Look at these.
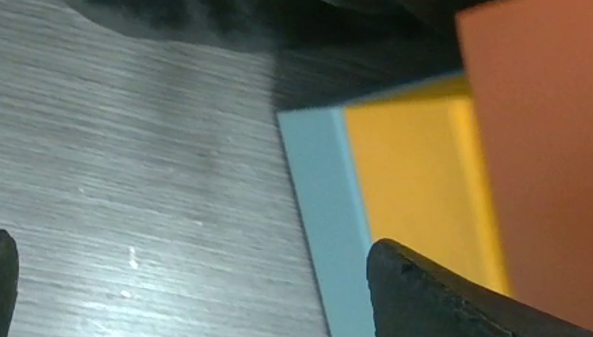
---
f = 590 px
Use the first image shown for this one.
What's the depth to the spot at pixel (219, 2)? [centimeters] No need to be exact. 25
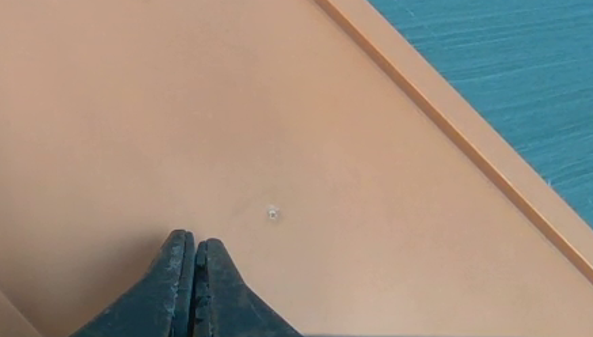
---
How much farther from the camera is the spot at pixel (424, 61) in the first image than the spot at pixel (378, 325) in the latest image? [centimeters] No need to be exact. 15
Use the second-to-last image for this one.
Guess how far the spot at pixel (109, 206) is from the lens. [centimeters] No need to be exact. 26
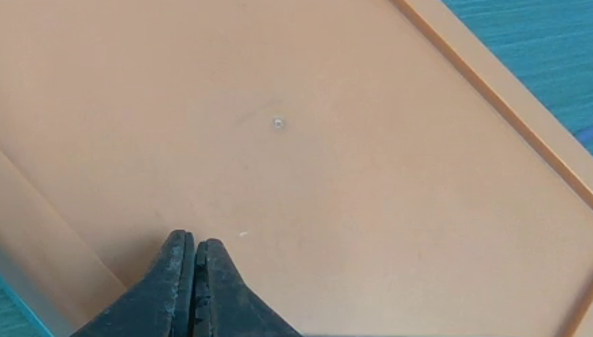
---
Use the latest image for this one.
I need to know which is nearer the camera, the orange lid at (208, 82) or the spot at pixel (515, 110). orange lid at (208, 82)
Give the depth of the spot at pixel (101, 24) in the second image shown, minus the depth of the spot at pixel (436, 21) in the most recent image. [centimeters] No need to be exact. -4
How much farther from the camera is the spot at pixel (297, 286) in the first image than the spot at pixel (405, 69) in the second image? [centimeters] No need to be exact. 10
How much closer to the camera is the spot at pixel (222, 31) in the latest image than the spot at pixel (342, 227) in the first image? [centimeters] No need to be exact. 7
